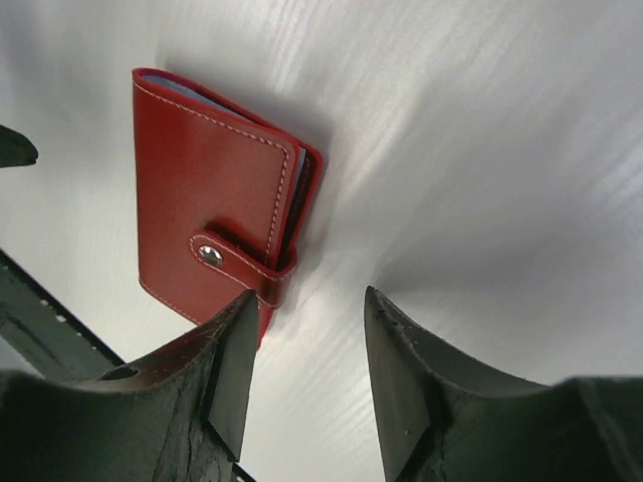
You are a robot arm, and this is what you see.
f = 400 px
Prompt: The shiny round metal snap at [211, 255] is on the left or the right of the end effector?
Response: left

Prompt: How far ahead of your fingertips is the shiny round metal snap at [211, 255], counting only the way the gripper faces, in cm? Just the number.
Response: 1.5

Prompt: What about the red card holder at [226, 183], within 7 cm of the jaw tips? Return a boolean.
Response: true

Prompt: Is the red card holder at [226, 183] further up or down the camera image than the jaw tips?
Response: up

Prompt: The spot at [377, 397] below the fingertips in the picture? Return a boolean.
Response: true

